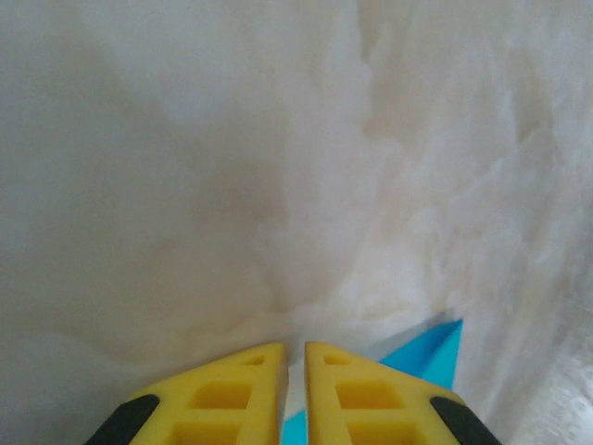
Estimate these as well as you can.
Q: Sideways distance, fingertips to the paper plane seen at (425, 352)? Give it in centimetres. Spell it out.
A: right five centimetres
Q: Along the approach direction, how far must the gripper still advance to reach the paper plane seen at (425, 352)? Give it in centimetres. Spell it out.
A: three centimetres
